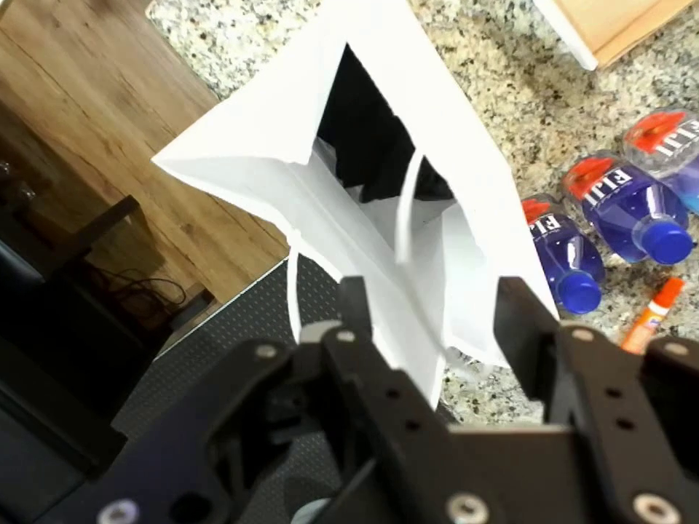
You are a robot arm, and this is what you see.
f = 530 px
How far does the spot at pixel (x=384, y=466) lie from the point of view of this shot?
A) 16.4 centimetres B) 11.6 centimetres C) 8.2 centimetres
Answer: C)
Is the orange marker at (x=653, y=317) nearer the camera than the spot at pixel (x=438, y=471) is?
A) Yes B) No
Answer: B)
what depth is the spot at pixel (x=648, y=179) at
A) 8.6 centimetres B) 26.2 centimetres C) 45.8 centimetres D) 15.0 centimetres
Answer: C)
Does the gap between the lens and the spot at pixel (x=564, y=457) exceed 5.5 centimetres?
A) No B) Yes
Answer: B)
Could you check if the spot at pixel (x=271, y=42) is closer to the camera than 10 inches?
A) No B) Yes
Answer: A)
